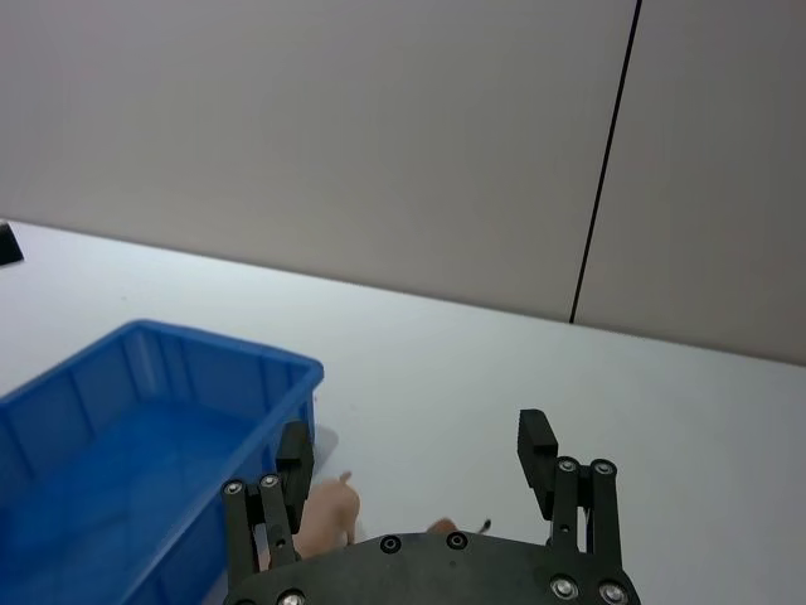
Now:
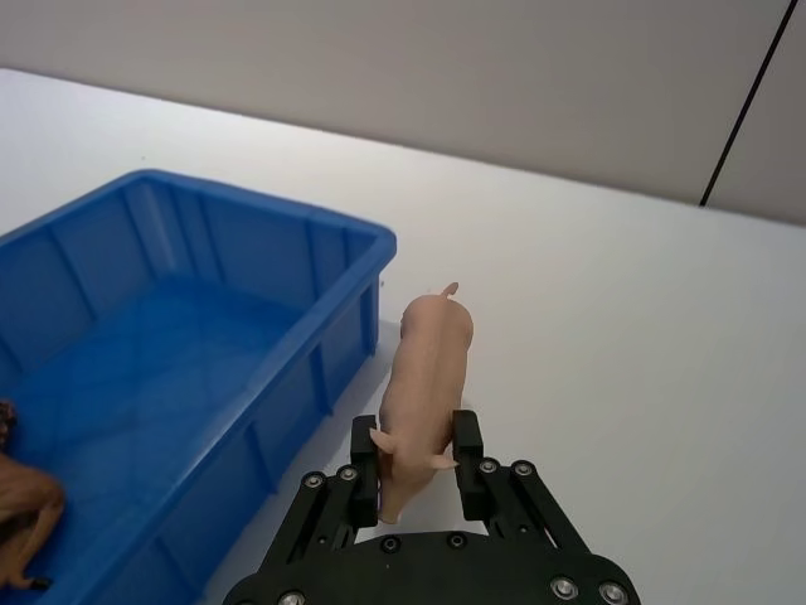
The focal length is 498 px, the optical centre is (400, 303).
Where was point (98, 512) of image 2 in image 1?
[100, 583]
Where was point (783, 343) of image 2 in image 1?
[615, 428]
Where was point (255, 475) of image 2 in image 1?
[219, 543]
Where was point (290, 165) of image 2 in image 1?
[250, 301]
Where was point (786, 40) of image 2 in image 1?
[601, 212]
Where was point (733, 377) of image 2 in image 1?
[576, 456]
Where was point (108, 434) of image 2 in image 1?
[106, 525]
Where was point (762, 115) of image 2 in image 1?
[598, 259]
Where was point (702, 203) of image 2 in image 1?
[570, 321]
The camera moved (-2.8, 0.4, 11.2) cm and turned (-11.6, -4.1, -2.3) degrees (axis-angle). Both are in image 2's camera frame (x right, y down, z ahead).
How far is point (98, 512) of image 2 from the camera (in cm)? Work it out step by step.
Match in image 1: (100, 583)
Lens distortion: small
With the camera's turn undone = (100, 583) rotated by (11.6, 4.1, 2.3) degrees = (161, 445)
Parallax in y = 445 − 512 = -67 px
Pixels from centre = 445 − 303 = 142 px
Depth = (focal length × move down − pixels from centre × move ahead) / parallax = (498 × 0.4 − 142 × 11.2) / (-67) = (199.2 − 1590.4) / (-67) = -1391.2 / (-67) = 20.8 cm
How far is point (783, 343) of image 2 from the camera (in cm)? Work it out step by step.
Match in image 1: (615, 428)
Lens distortion: small
With the camera's turn undone = (615, 428) rotated by (11.6, 4.1, 2.3) degrees = (648, 336)
Parallax in x = 648 − 783 = -135 px
Pixels from centre = 648 − 400 = 248 px
Depth = (focal length × move right − pixels from centre × move ahead) / parallax = (498 × (-2.8) − 248 × 11.2) / (-135) = (-1394.4 − 2777.6) / (-135) = -4172 / (-135) = 30.9 cm
